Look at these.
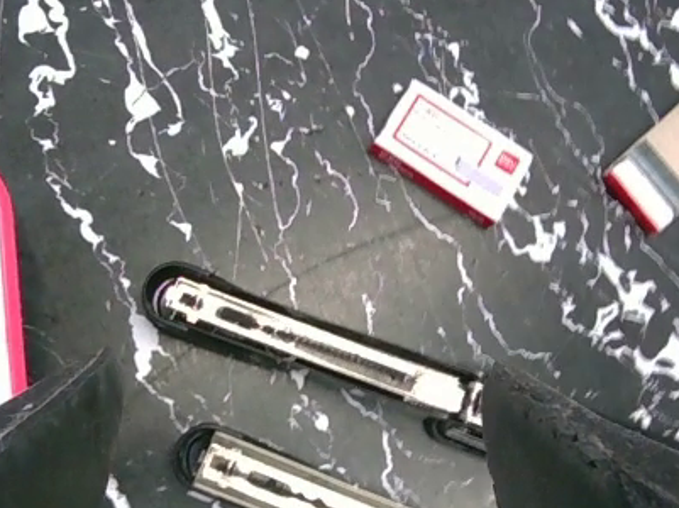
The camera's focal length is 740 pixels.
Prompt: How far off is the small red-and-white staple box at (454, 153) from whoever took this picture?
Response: The small red-and-white staple box at (454, 153) is at a depth of 340 millimeters.

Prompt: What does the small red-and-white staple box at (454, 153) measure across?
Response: The small red-and-white staple box at (454, 153) measures 41 millimeters across.

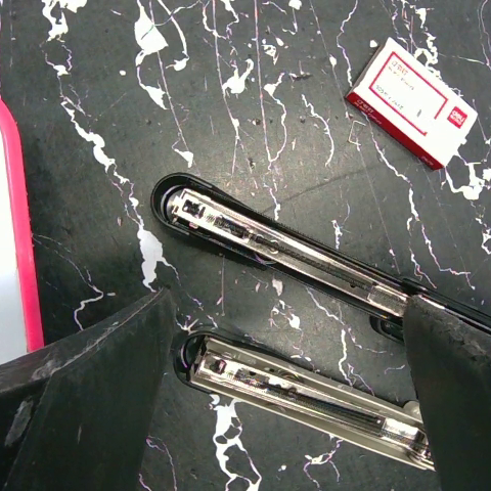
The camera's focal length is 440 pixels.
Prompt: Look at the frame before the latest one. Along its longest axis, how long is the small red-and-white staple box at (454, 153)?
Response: Measured along its longest side, the small red-and-white staple box at (454, 153) is about 68 millimeters.

